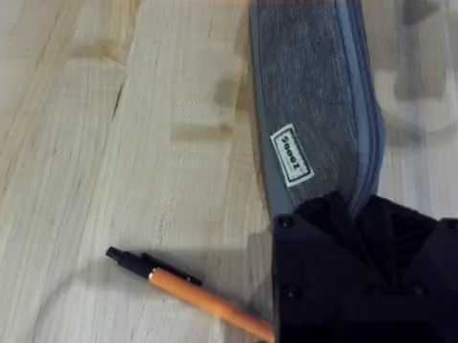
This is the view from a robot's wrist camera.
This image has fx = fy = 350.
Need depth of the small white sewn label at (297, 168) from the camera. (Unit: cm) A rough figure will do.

22 cm

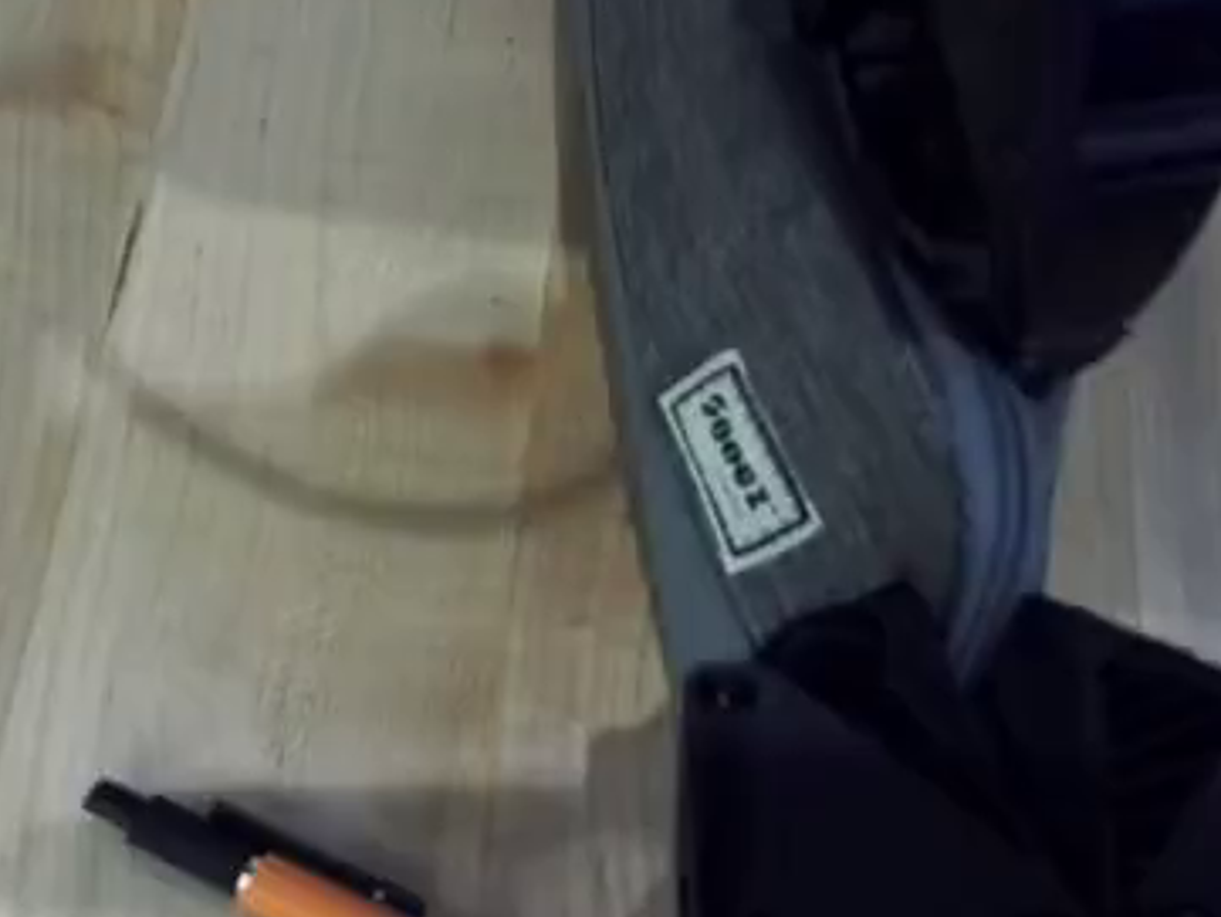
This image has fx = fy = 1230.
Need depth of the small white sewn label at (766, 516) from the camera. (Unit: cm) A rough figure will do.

20 cm

